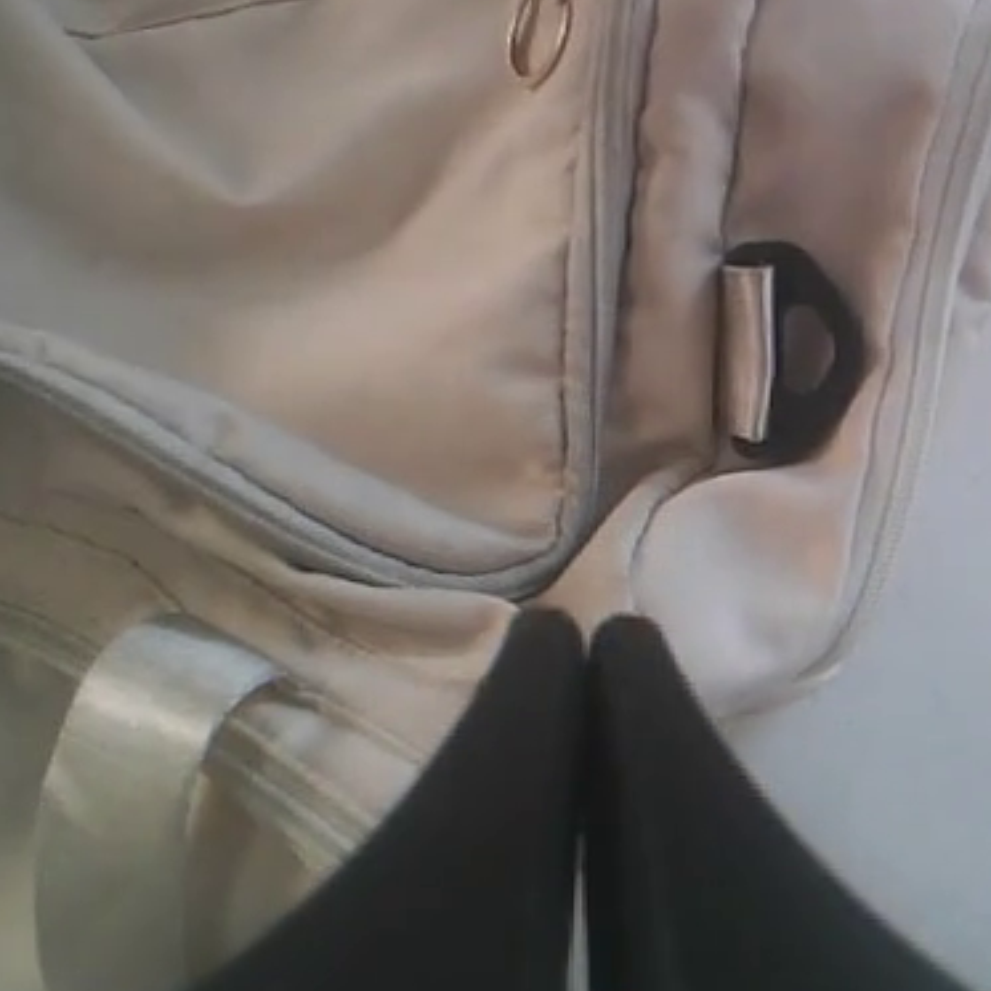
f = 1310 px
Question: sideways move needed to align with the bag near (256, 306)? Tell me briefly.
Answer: Looks like 8.0 cm to the left.

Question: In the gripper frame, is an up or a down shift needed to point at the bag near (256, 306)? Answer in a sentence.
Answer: It's down in the gripper's frame.

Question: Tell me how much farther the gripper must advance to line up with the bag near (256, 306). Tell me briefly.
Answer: 21.1 cm forward.

